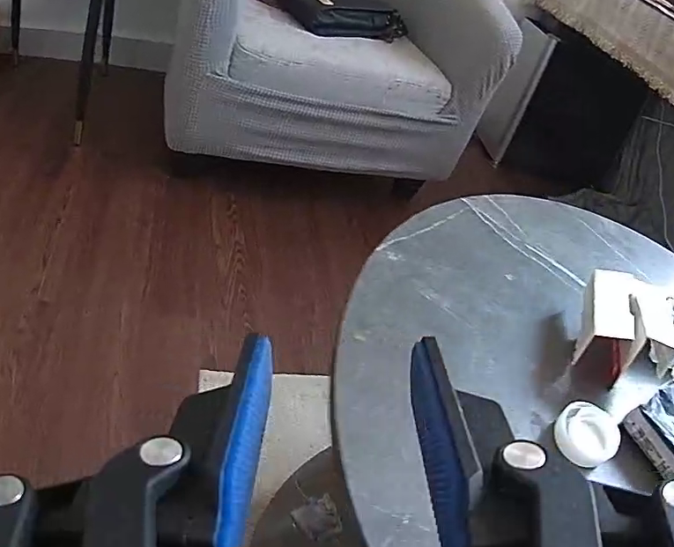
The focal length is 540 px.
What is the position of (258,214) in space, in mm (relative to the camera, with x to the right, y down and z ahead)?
(-171, -128, 1172)

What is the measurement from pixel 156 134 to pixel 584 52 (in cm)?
125.3

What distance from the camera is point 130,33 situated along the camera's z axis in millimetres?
1416

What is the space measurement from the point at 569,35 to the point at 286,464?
1.390 m

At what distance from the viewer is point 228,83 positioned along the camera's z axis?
964 mm

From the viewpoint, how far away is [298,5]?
43.59 inches

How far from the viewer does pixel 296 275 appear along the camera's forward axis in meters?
1.071

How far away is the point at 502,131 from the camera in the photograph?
163.4 centimetres

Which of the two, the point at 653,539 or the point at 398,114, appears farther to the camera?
the point at 398,114

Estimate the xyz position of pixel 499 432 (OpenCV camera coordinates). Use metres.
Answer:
(0.029, 0.030, 0.093)

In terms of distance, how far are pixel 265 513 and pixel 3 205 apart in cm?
81.2

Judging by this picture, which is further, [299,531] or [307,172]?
[307,172]

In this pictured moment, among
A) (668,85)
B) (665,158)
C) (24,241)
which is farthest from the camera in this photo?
(665,158)

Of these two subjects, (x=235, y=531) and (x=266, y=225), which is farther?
(x=266, y=225)

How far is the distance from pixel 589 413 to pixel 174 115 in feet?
3.171

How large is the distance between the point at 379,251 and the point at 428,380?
0.819ft

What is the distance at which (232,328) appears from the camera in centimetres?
92.7

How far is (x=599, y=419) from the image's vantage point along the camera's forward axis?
0.912ft

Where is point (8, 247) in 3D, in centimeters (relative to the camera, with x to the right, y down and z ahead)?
(-61.8, -3.3, 88.5)

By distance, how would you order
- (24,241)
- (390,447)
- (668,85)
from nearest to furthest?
(390,447) < (24,241) < (668,85)

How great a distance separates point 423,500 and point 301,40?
38.84 inches

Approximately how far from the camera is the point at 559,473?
76 mm

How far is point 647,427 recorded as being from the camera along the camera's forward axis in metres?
0.274
